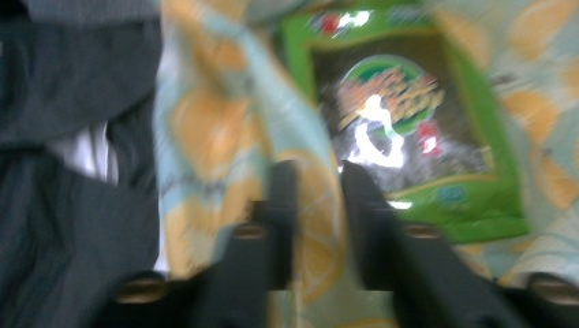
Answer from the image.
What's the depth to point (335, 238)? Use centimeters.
10.0
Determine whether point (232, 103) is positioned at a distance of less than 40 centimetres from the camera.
Yes
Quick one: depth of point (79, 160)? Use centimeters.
23.6
